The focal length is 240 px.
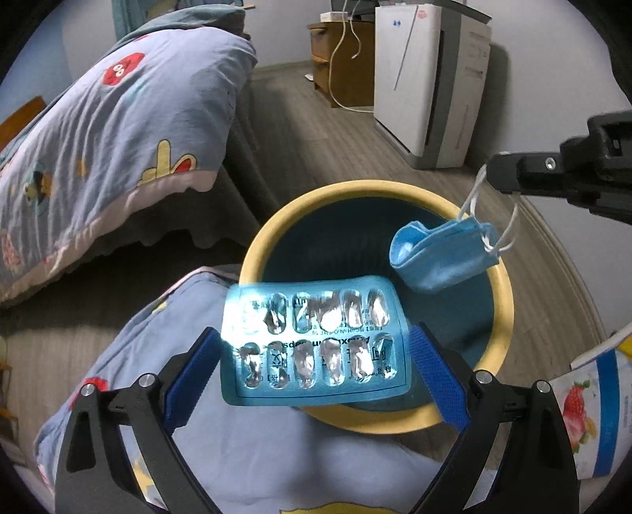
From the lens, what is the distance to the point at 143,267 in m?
0.56

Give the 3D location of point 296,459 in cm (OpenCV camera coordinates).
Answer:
(-1.5, 15.4, 14.2)

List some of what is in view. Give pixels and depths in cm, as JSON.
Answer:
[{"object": "bin", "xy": [502, 276], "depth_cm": 18.8}]

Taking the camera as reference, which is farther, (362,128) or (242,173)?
(362,128)

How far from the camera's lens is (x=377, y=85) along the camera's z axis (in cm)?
75.8

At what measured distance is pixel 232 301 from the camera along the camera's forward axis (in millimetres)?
123

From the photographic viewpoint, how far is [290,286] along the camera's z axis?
0.426 feet

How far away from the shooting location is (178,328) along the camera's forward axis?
0.21 metres

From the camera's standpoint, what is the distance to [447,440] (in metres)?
0.30

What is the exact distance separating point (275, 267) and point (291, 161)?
65.3 centimetres

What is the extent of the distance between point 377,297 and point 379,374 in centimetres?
4.0

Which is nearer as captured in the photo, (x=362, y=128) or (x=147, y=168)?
(x=147, y=168)

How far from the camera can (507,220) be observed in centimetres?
58.6

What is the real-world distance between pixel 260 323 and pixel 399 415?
11.5 cm

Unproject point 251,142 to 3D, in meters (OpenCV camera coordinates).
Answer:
(-0.162, -0.298, 0.547)

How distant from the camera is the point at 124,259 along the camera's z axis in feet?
1.88

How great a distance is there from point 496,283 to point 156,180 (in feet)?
1.17

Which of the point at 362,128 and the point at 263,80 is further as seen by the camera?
the point at 263,80
